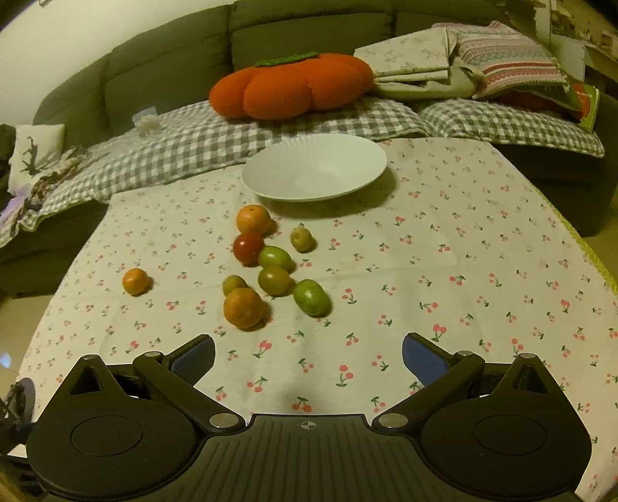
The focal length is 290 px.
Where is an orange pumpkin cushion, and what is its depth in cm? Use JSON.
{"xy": [290, 85], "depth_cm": 45.1}
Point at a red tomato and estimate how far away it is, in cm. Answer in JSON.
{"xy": [248, 247], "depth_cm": 31.0}
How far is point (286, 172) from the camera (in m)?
0.443
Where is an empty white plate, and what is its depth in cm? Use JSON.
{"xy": [315, 166], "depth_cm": 45.7}
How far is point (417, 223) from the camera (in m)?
0.331
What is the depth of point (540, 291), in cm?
23.0
